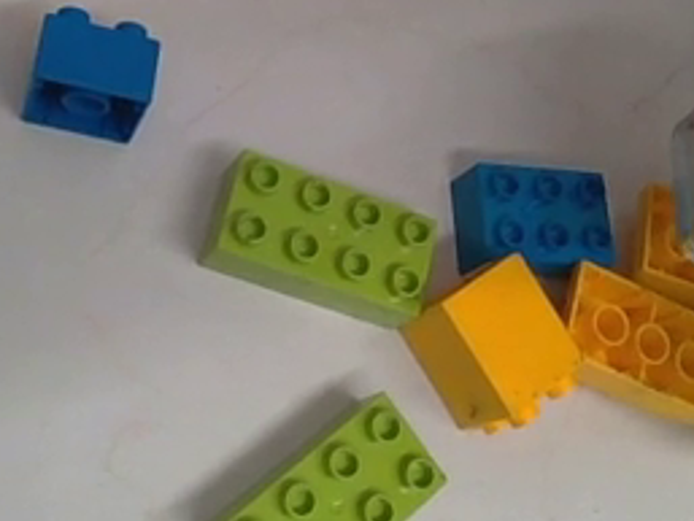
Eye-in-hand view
Cutting away the image from the top down, is the yellow square brick near (490, 341) gone before the small blue brick near (90, 76)?
No

If only the right half of the picture were kept, would the small blue brick near (90, 76) be cropped out?
Yes

If this picture were rotated 90 degrees counterclockwise, which of the yellow square brick near (490, 341) or the small blue brick near (90, 76) would be further left?
The small blue brick

Would a robot that believes the yellow square brick near (490, 341) is further right than the small blue brick near (90, 76) in this view be mistaken?
No

